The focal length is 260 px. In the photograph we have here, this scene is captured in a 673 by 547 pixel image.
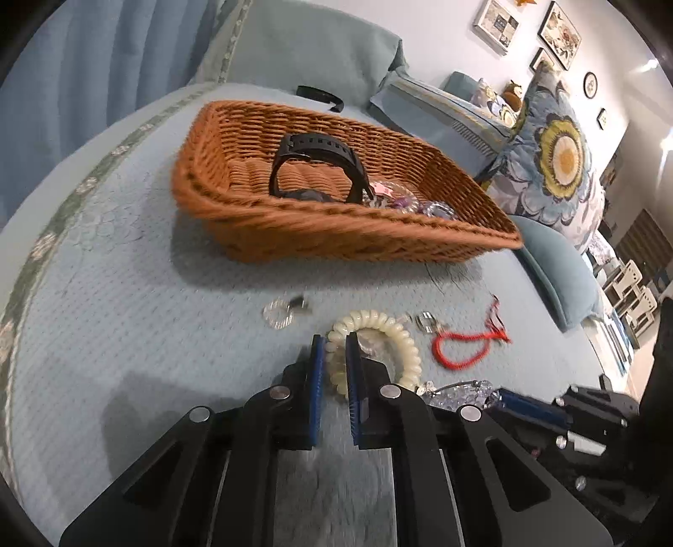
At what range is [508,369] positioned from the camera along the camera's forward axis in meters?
0.169

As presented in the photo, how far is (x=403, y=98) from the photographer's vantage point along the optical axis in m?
0.761

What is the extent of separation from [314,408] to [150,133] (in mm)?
382

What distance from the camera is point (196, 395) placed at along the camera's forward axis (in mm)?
95

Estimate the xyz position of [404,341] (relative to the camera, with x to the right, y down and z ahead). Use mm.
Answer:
(36, 33, 132)

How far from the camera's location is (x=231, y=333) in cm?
12.2

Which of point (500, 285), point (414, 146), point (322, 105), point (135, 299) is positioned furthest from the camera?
point (322, 105)

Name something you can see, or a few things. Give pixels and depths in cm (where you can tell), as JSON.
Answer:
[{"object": "wicker basket", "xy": [261, 219], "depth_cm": 9.9}, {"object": "clear bead ring", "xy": [279, 314]}, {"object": "teal cushion", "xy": [560, 274]}, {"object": "black watch", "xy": [320, 162]}, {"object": "black band", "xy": [320, 96]}, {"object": "cream coil bracelet", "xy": [391, 333]}]

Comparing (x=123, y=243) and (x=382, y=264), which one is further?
(x=382, y=264)

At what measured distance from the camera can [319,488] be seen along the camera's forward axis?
85mm

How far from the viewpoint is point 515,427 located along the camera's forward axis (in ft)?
0.293

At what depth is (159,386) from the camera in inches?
3.55

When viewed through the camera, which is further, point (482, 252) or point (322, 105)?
point (322, 105)

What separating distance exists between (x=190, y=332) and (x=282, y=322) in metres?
0.050

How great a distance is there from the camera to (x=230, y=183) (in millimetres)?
187

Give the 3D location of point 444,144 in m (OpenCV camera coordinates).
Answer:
(0.281, -0.348, 0.566)

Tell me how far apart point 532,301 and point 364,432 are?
1.170ft

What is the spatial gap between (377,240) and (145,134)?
13.42 inches
